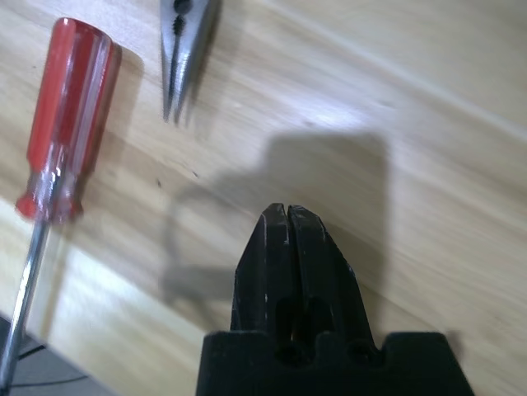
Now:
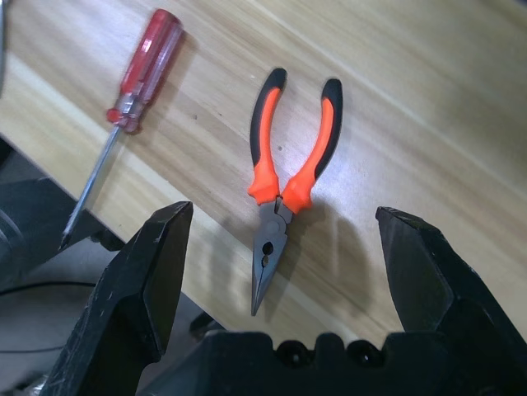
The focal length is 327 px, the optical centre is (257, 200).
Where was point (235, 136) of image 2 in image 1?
[224, 207]
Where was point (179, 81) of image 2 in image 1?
[124, 128]
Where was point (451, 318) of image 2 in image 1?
on the gripper
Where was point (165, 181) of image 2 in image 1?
[132, 286]
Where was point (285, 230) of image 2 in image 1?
hidden
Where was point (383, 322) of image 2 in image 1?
out of view
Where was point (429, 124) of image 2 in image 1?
out of view
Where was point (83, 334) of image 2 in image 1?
on the gripper
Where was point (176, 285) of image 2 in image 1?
on the gripper
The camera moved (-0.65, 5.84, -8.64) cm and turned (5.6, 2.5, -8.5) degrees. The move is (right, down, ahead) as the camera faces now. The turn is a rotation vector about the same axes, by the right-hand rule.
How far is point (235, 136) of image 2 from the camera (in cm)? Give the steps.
Same point in image 1: (224, 207)
Lens distortion: small
Corrected for the turn = (224, 207) rotated by (-5.6, -2.5, 8.5) degrees = (206, 233)
Parallax in y = 233 - 136 = 97 px
Pixels from centre = 233 - 200 = 33 px
Depth = (focal length * move down - pixels from centre * move ahead) / parallax = (327 * 5.84 - 33 * (-8.64)) / 97 = (1909.68 - (-285.12)) / 97 = 2194.8 / 97 = 22.6 cm
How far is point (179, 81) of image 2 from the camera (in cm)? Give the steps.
Same point in image 1: (124, 128)
Lens distortion: small
Corrected for the turn = (124, 128) rotated by (-5.6, -2.5, 8.5) degrees = (120, 140)
Parallax in x = 120 - 179 = -59 px
Pixels from centre = 120 - 257 = -137 px
Depth = (focal length * move right - pixels from centre * move ahead) / parallax = (327 * (-0.65) - (-137) * (-8.64)) / (-59) = (-212.55 - 1183.68) / (-59) = -1396.23 / (-59) = 23.7 cm
